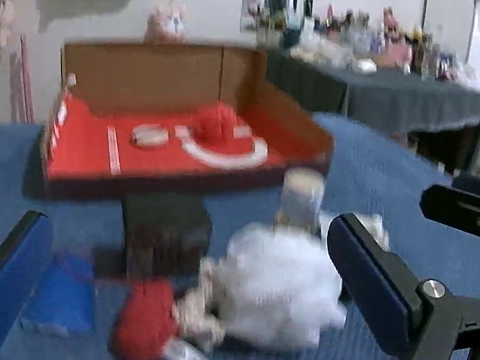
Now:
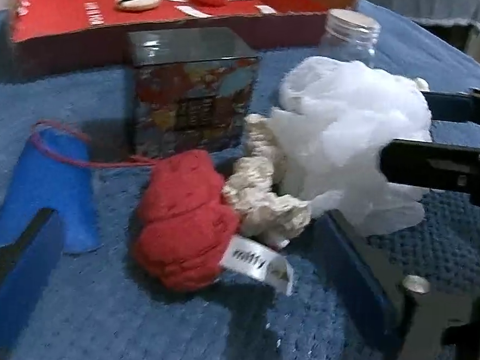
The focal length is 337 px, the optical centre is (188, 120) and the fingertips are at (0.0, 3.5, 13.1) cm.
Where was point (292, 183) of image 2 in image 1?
[225, 309]
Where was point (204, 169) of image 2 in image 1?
[164, 294]
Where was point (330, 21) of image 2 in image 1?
[286, 184]
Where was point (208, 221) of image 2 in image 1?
[157, 329]
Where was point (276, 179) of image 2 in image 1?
[212, 306]
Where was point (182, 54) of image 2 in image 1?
[158, 217]
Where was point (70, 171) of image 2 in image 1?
[79, 282]
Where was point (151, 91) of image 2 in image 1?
[135, 242]
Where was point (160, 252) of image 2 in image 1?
[127, 342]
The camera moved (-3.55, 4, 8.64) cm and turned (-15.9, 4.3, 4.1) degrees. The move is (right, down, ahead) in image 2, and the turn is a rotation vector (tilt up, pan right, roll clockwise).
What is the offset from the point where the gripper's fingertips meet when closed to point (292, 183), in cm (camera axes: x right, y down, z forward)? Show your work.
Same point in image 1: (225, 309)
Lens distortion: large, but it mostly cancels out here
With the camera's turn undone = (225, 309) rotated by (15.9, -4.3, -4.1) degrees = (206, 198)
Parallax in x = 206 - 292 = -86 px
Pixels from centre = 206 - 188 = 18 px
Depth = (focal length · move right - pixels from centre · move ahead) / parallax = (337 · (-3.55) - 18 · 8.64) / (-86) = (-1196.35 - 155.52) / (-86) = -1351.87 / (-86) = 15.7 cm
Right of the camera ≈ 5.1 cm
Down from the camera ≈ 3.1 cm
Offset = (right, down, depth) - fingertips = (5.1, 3.1, 15.7) - (0.0, 3.5, 13.1) = (5.1, -0.4, 2.6) cm
Between the fingers? no
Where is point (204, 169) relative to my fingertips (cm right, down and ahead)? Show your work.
Same point in image 1: (164, 294)
Lens distortion: large, but it mostly cancels out here
With the camera's turn undone = (164, 294) rotated by (15.9, -4.3, -4.1) degrees = (150, 191)
Parallax in x = 150 - 204 = -54 px
Pixels from centre = 150 - 188 = -38 px
Depth = (focal length · move right - pixels from centre · move ahead) / parallax = (337 · (-3.55) - (-38) · 8.64) / (-54) = (-1196.35 - (-328.32)) / (-54) = -868.03 / (-54) = 16.1 cm
Right of the camera = (x - centre x) · depth / focal length = (204 - 188) · 16.1 / 337 = 0.8 cm
Down from the camera = (y - centre y) · depth / focal length = (169 - 120) · 16.1 / 337 = 2.3 cm
Offset = (right, down, depth) - fingertips = (0.8, 2.3, 16.1) - (0.0, 3.5, 13.1) = (0.8, -1.2, 3.0) cm
Between the fingers? no
